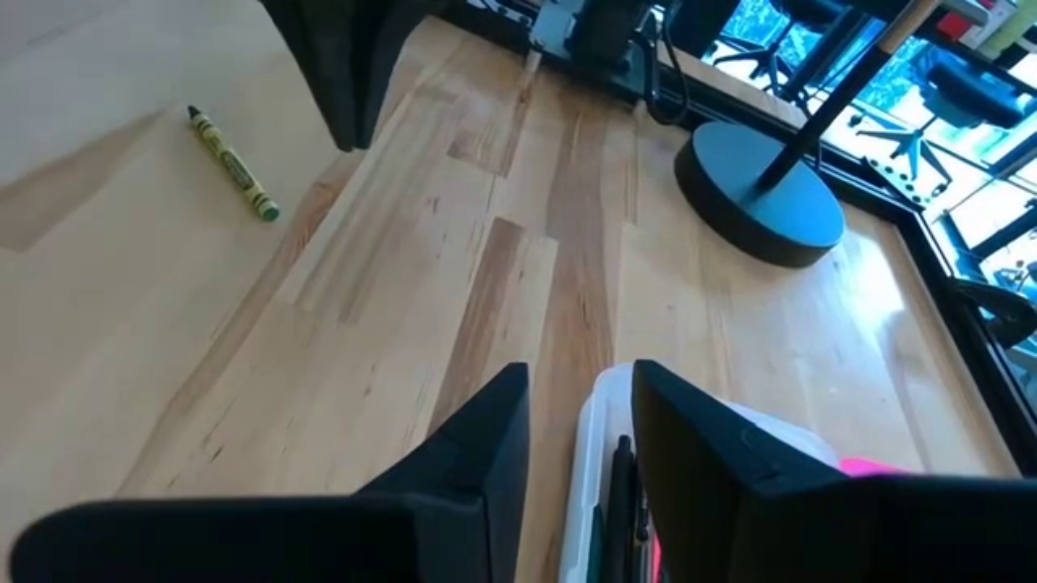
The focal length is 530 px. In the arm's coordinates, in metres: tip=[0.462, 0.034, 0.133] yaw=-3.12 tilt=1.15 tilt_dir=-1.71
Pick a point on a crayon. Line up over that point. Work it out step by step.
Crayon: pixel (230, 164)
Spot straight below the gripper: (436, 567)
Error right in the image ≈ -0.135 m
Error up in the image ≈ 0.178 m
Image right, in the arm's axes = (cos(yaw), sin(yaw)) = (cos(-3.12), sin(-3.12)) = (-1.000, -0.022)
Image up, in the arm's axes = (-sin(yaw), cos(yaw)) = (0.022, -1.000)
Move = error right × image right + error up × image up = -0.135 × (-1.000, -0.022) + 0.178 × (0.022, -1.000) = (0.139, -0.175) m
Goal = tip + move = (0.462, 0.034) + (0.139, -0.175) = (0.601, -0.141) m
Distance to move = √(0.139² + (-0.175)²) = 0.223 m
Lined up to begin with (within 0.02 m)? 0.223 ≥ 0.02, so no
